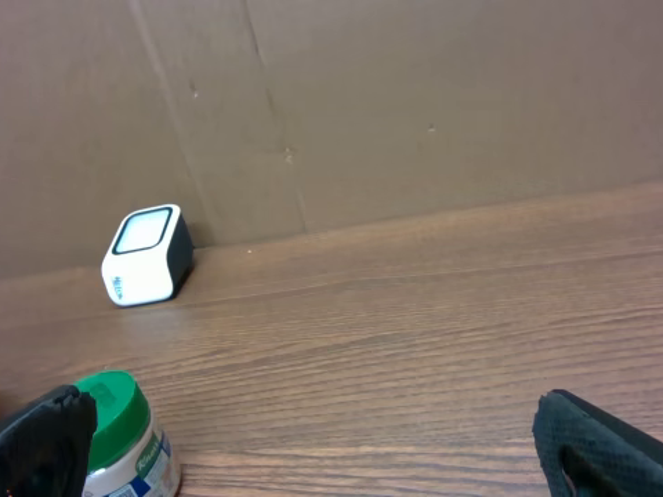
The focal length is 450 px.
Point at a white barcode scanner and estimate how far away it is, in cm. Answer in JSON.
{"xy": [148, 261], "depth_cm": 55.0}
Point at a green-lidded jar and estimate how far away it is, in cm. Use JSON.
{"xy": [131, 467], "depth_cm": 26.4}
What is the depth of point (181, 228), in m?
0.612
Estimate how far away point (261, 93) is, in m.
0.581
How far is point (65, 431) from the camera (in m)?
0.082
